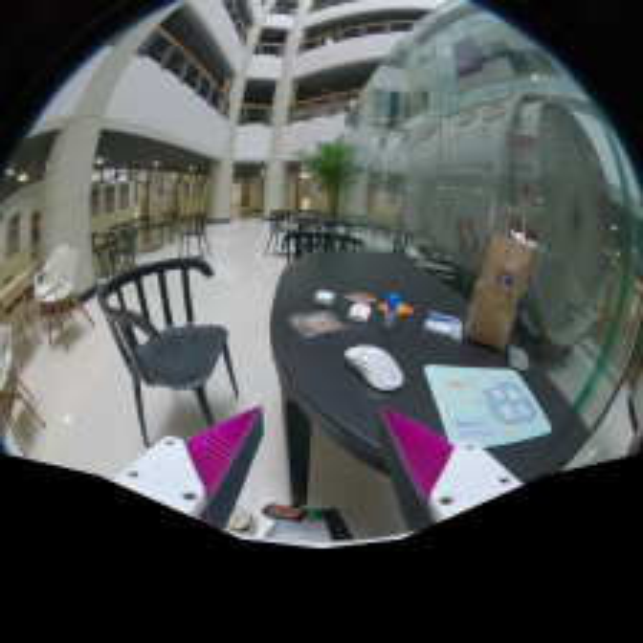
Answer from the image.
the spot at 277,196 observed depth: 691.4 cm
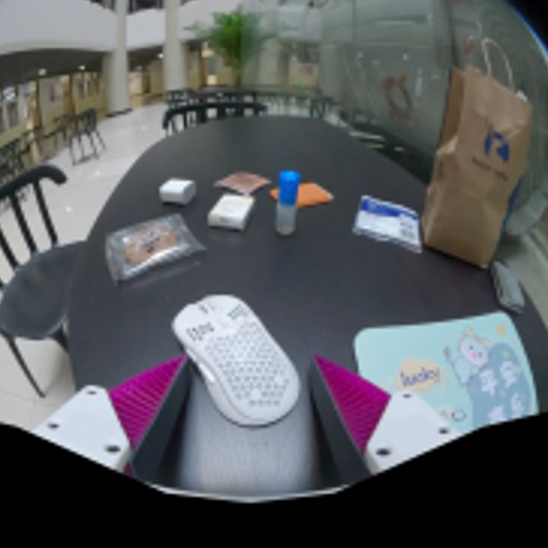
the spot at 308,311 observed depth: 25.6 cm
